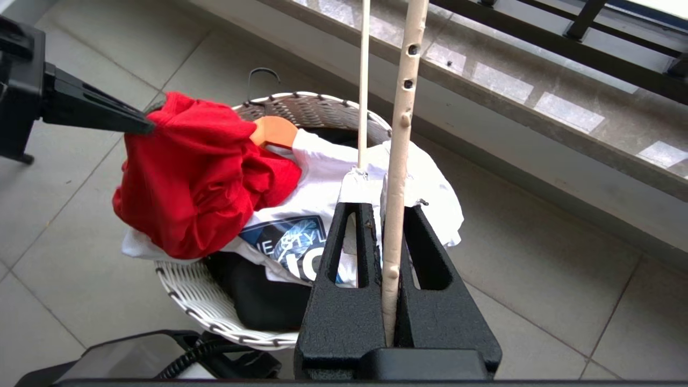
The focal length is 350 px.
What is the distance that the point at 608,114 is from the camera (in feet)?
1.59

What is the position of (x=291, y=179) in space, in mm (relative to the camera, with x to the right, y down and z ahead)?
(-73, -21, 464)

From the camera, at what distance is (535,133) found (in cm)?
55.5

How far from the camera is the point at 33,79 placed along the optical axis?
0.816ft

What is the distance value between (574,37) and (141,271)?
96.9cm

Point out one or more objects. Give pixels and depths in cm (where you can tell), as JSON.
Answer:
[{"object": "wire", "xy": [264, 70]}, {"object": "light-wood hanger", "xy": [273, 131]}, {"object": "basket", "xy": [198, 301], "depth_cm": 47.5}, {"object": "cloth", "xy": [188, 177], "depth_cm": 38.8}]

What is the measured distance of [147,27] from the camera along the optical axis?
41.76 inches

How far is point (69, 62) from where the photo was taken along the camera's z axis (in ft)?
3.55

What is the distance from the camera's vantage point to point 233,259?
47.6cm

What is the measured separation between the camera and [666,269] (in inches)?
25.70

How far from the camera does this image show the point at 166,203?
0.39 meters

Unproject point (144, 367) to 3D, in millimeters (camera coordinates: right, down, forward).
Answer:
(-298, 254, 511)

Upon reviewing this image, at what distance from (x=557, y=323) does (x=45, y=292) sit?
1177 mm

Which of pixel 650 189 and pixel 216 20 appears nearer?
pixel 650 189

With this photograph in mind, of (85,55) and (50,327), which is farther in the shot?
(85,55)

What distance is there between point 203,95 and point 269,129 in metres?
0.58

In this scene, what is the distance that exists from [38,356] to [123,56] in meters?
0.84

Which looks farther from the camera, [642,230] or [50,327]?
[50,327]
